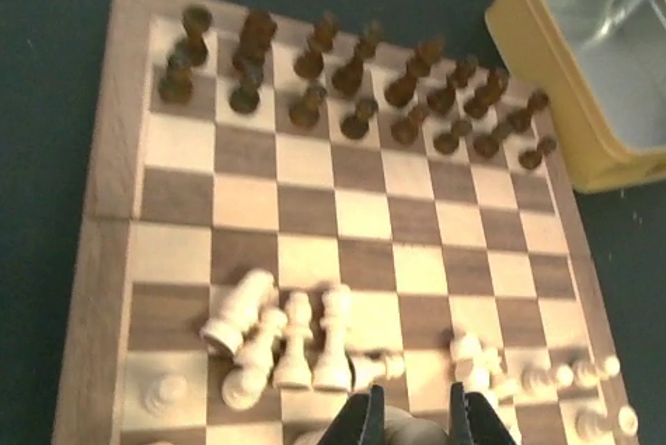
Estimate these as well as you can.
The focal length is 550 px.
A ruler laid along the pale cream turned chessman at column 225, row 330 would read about four centimetres.
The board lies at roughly twenty-six centimetres from the camera.
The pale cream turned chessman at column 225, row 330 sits twenty-two centimetres from the camera.
